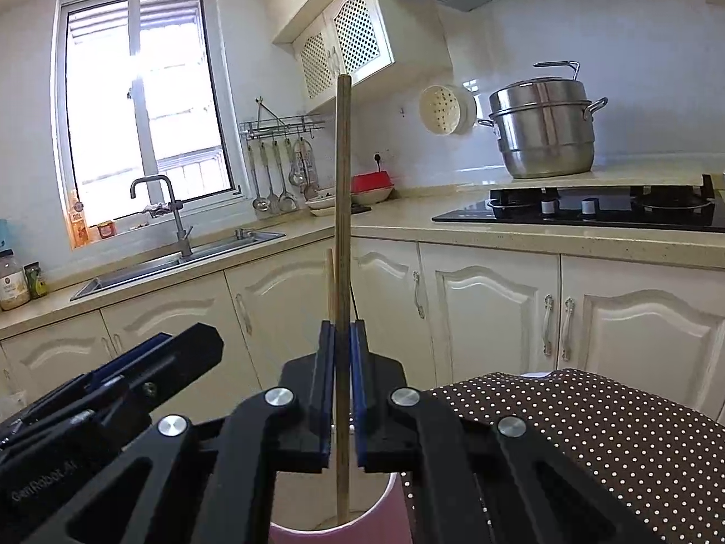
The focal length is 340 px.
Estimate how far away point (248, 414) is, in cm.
7.3
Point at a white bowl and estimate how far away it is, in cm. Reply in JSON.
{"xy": [369, 197], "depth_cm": 157.0}
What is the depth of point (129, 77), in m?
1.253
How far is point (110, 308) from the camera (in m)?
0.828
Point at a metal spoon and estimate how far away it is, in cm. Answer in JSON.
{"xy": [273, 197], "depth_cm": 163.5}
